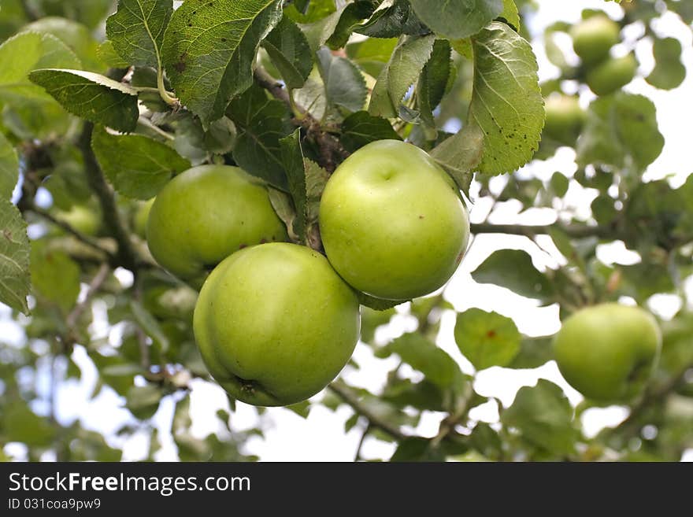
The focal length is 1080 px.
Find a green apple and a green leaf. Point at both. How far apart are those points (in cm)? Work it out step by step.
Green apple: pixel (275, 324), depth ≈ 46.8 cm
Green leaf: pixel (506, 99), depth ≈ 48.4 cm
Gap in the image plane ≈ 14.3 cm
Depth gap = 48.4 − 46.8 = 1.6 cm
Distance = √(gap in the image plane² + depth gap²) = √(14.3² + 1.6²) = 14.4 cm
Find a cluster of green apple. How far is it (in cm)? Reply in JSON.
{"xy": [294, 284], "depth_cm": 47.1}
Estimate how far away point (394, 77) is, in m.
0.485
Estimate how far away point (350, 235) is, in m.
0.469
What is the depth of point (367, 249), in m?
0.466
